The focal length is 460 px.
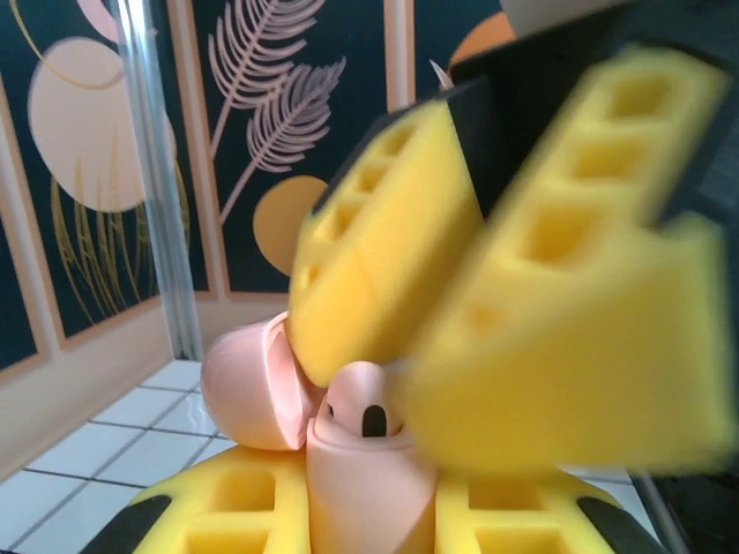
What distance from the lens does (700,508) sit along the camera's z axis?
407 mm

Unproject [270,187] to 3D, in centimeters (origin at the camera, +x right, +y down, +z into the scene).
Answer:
(-16.3, -15.6, 77.2)

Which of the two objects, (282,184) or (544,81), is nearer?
(544,81)

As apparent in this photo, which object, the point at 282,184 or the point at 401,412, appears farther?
the point at 282,184

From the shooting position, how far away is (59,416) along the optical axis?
62.8 cm

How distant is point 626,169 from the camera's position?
60mm

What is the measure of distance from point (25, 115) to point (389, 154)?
67.1 centimetres

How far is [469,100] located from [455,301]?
2.53 inches

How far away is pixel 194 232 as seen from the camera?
2.720 ft

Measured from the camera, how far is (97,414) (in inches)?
25.79

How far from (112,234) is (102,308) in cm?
11.8

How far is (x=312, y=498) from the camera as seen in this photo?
0.211 feet

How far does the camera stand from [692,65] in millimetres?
62

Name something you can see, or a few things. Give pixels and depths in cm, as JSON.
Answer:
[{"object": "open pink charging case", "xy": [346, 485], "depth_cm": 6.2}, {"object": "pink earbud", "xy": [367, 406], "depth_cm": 6.8}]

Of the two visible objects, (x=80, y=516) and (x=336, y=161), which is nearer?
(x=80, y=516)

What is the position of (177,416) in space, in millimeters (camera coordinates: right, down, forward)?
(-271, 195, 647)

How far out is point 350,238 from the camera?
0.291 feet

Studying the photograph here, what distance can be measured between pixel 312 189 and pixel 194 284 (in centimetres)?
30.2
